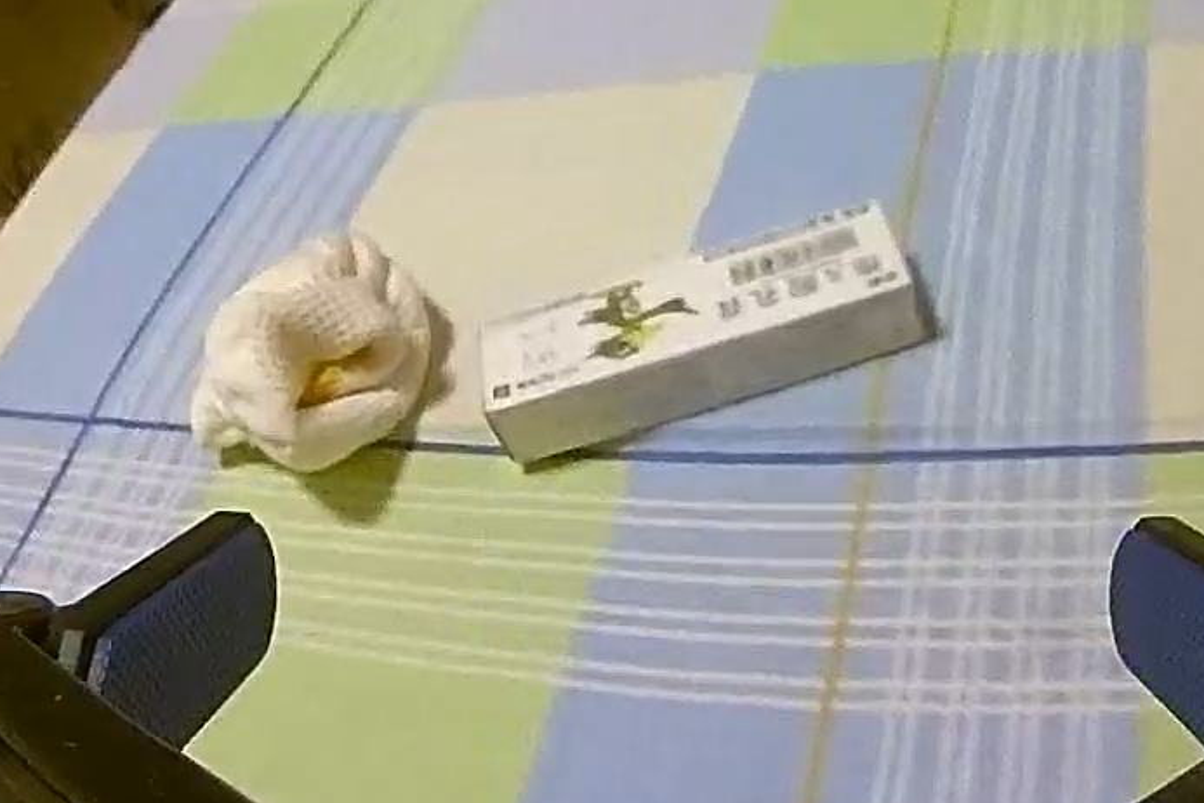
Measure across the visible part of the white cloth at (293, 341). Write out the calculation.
True size ≈ 6.1 cm
Edges: (254, 278), (361, 447)
Size in pixels = sqrt((361 - 254)^2 + (447 - 278)^2) = 200 px
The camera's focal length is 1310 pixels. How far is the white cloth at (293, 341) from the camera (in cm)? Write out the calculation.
Distance = focal length * true size / size in pixels = 1310 * 6.1 / 200 = 40.0 cm
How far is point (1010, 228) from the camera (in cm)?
39.8
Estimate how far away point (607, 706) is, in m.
0.31
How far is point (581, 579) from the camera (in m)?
0.34
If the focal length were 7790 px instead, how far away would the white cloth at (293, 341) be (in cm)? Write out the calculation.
Distance = focal length * true size / size in pixels = 7790 * 6.1 / 200 = 237.6 cm
